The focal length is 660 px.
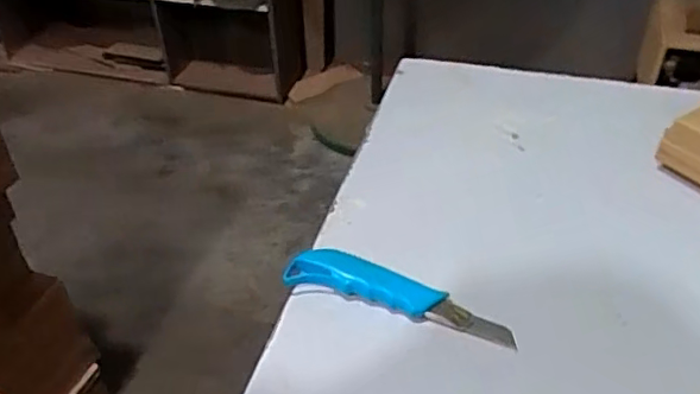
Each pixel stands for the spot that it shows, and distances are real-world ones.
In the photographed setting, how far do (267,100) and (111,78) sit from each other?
25.55 inches

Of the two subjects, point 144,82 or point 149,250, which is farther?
point 144,82

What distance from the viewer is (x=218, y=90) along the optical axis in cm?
240.2

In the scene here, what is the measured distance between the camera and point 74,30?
2.598 meters

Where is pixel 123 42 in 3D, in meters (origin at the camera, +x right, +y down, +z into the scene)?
(-0.848, -0.580, 2.467)

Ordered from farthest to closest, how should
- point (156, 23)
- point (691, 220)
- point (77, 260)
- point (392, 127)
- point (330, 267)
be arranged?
1. point (156, 23)
2. point (77, 260)
3. point (392, 127)
4. point (691, 220)
5. point (330, 267)

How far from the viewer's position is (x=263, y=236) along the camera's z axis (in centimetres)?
188.9

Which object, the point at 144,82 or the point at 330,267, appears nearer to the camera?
the point at 330,267

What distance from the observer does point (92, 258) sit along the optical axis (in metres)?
1.898

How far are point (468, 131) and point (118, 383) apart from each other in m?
1.098

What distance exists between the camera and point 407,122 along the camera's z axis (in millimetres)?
721

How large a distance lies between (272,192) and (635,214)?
155.4 cm

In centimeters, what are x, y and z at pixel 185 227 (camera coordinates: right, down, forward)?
(-50.5, 9.3, 203.4)

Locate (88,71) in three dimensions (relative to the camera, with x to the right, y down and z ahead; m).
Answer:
(-1.017, -0.488, 2.564)

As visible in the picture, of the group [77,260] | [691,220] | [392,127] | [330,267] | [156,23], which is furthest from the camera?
[156,23]

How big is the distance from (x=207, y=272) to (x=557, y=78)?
1.330 meters

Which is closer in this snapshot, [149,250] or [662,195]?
[662,195]

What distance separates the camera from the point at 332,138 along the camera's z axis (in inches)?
82.79

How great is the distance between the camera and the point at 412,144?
2.261 feet

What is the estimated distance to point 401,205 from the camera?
624 millimetres

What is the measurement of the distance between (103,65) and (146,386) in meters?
1.529

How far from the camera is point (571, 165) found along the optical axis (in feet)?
2.189

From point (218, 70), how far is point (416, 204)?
189.7 centimetres
